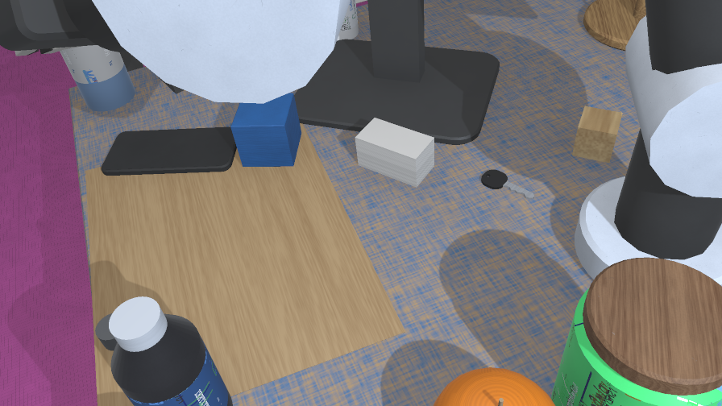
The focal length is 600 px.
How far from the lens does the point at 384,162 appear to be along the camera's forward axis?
0.59m

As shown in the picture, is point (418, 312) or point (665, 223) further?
point (418, 312)

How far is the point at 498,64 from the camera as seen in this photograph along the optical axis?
709mm

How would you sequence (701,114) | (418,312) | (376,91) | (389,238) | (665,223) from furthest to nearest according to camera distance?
(376,91), (389,238), (418,312), (665,223), (701,114)

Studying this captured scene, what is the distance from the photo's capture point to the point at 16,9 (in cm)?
31.5

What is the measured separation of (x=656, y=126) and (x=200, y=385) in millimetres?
324

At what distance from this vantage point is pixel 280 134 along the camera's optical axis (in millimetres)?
597

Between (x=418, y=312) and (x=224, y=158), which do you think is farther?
(x=224, y=158)

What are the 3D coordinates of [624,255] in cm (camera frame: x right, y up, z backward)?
(20.4, -4.1, -46.7)

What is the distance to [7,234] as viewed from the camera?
6.104 feet

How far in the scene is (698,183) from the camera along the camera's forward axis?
1.264 feet

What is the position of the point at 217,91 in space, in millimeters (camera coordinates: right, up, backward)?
(-59, 46, -250)

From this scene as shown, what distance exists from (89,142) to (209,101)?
0.14m

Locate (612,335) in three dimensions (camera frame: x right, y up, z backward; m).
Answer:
(0.132, -0.070, -0.317)

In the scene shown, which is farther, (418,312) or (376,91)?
(376,91)

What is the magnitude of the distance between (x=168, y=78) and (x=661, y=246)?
1.236ft

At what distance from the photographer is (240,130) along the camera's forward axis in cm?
59.8

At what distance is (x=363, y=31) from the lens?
810mm

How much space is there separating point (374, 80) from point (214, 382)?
418 millimetres

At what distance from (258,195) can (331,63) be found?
0.741ft

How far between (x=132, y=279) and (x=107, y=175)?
0.16 meters

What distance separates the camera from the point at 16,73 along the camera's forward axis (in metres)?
2.54

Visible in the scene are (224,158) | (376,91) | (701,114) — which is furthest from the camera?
(376,91)
